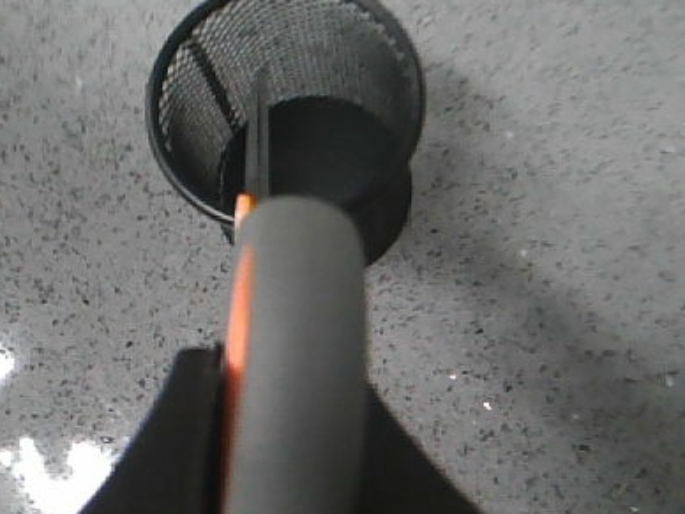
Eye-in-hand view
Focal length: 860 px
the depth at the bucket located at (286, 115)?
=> 359mm
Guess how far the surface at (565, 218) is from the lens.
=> 353mm
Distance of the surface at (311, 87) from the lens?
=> 350mm
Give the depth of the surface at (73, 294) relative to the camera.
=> 357mm
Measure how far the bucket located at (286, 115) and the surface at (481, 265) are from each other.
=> 100mm
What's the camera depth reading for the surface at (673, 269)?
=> 346mm
